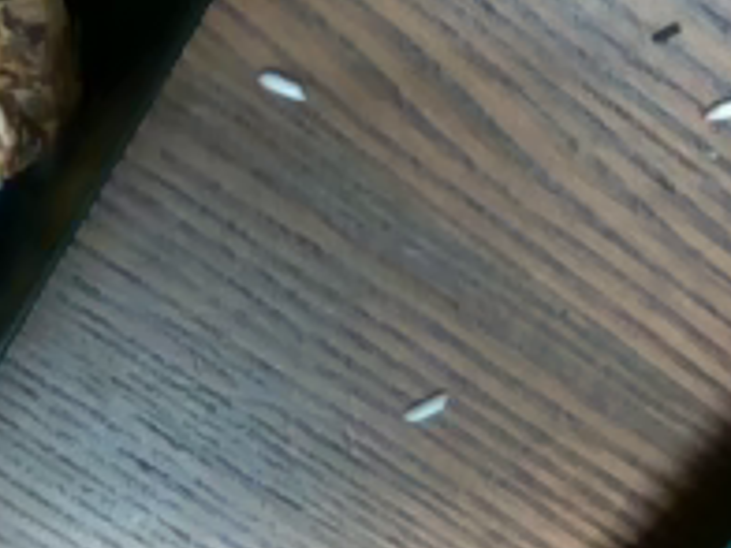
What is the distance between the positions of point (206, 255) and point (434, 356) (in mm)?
34

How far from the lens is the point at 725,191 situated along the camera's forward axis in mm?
164

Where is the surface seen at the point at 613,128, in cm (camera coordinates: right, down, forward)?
(3.0, -1.8, 16.0)

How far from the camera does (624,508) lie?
18.2 cm

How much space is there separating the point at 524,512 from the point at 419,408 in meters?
0.023

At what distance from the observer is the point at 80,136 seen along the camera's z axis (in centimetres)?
15.3

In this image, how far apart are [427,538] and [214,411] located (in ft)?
0.122

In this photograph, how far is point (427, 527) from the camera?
0.598ft

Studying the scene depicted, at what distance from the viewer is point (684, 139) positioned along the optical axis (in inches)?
6.33

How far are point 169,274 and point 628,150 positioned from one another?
0.202 ft

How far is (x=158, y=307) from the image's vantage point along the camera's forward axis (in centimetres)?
16.7

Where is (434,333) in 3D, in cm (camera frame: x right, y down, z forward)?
(0.9, 0.8, 17.0)

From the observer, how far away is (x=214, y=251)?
164 mm

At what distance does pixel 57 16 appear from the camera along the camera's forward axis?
13.2cm

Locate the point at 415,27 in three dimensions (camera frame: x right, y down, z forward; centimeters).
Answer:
(0.6, -3.1, 15.3)

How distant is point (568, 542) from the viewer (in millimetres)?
184
